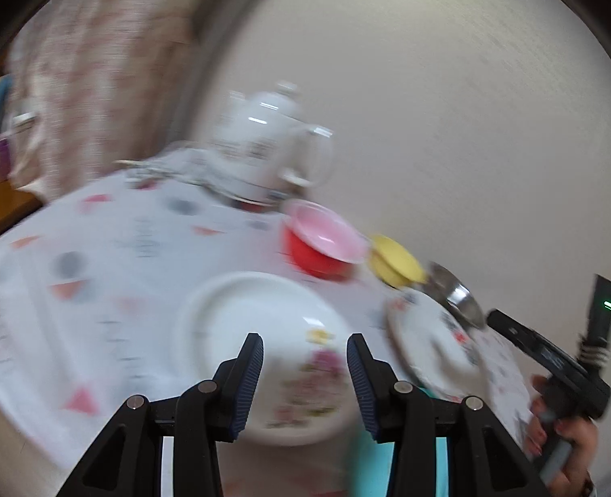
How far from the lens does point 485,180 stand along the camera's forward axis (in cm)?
39.7

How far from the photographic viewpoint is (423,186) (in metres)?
0.442

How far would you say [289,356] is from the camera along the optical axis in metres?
0.200

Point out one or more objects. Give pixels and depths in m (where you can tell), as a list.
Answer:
- white flowered plate (265,310): 0.227 m
- red bowl (321,246)
- patterned plate (430,343): 0.326 m
- white kettle (265,153): 0.311 m
- curtain (88,84)

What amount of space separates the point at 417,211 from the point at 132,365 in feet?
1.685

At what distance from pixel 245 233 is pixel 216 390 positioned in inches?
9.93

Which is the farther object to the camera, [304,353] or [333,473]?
[304,353]

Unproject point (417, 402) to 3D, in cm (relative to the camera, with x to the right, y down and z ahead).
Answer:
(3.6, 4.7, 6.1)

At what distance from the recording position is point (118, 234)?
0.655 feet

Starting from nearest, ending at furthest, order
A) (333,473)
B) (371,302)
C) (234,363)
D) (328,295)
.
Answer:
1. (234,363)
2. (333,473)
3. (328,295)
4. (371,302)

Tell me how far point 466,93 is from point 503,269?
1.370 feet

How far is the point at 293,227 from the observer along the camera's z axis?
0.271m

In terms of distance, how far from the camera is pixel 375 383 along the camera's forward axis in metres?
0.073

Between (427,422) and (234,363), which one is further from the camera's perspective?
(234,363)

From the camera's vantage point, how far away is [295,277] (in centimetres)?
29.1

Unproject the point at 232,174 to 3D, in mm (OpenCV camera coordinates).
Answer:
(-100, -104, 321)

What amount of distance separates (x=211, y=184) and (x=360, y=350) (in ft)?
1.052

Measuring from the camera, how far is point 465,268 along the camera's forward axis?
0.494 m
